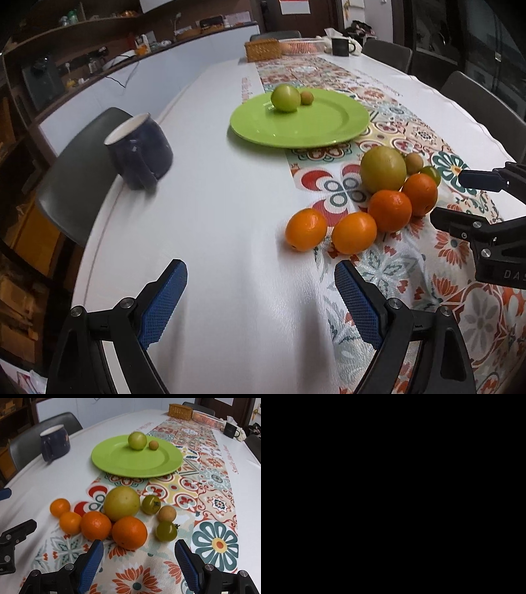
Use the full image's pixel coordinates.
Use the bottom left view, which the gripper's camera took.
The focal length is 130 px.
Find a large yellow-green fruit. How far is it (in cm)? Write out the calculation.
Pixel: (122, 502)
Opposite edges: (103, 508), (139, 496)
Apparent span = √((139 - 103)² + (508 - 496)²) = 38 px
Real span ≈ 5.0 cm
Depth = focal length × real span / apparent span = 130 × 5.0 / 38 = 17.1 cm
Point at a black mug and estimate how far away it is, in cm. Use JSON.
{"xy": [231, 430], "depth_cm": 58.1}
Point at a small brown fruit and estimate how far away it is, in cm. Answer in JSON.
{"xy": [153, 444], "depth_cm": 31.2}
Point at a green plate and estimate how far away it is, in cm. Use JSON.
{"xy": [116, 462], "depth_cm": 27.8}
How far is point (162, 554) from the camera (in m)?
0.159
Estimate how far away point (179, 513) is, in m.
0.202
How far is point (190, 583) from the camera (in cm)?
7.4
